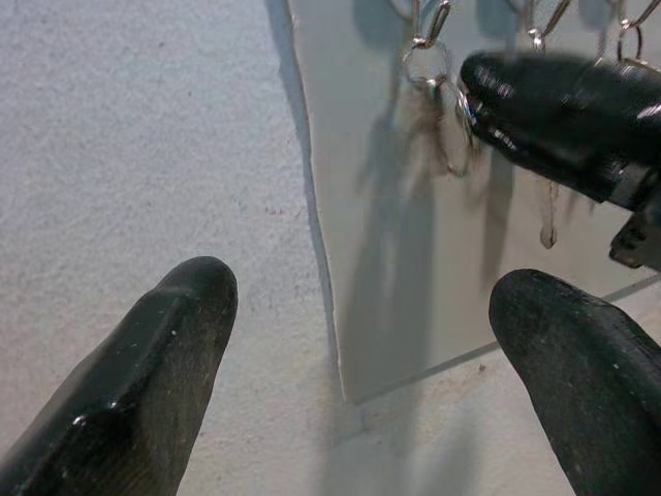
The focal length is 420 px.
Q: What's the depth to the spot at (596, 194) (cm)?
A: 14.9 centimetres.
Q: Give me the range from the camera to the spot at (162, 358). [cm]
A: 6.3 centimetres.
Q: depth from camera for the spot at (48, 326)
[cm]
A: 15.9 centimetres.
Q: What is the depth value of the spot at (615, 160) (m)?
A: 0.137 metres.
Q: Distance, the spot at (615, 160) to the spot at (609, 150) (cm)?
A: 0.4 centimetres.
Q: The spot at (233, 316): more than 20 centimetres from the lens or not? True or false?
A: False.
